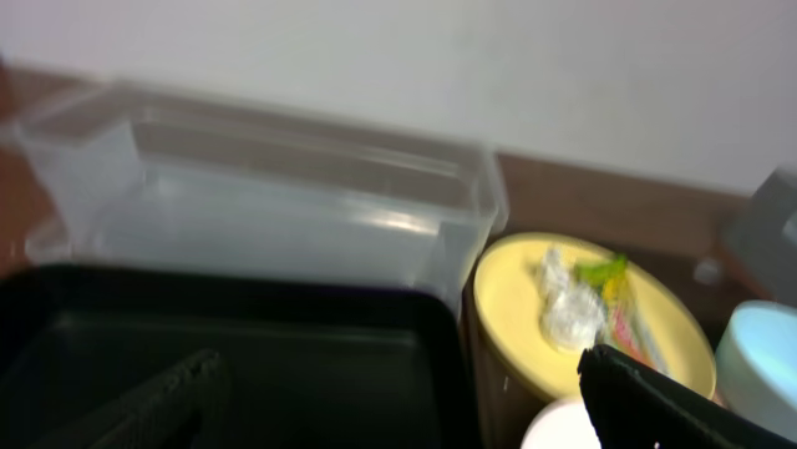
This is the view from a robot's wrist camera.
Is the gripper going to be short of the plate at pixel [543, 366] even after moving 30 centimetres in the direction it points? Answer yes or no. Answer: no
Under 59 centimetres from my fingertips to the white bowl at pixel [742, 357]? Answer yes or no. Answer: yes
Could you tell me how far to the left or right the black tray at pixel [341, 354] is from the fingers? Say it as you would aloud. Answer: left by four centimetres
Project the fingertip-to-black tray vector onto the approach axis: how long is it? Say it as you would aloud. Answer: thirteen centimetres
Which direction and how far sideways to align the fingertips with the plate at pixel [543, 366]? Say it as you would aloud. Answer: right by ten centimetres
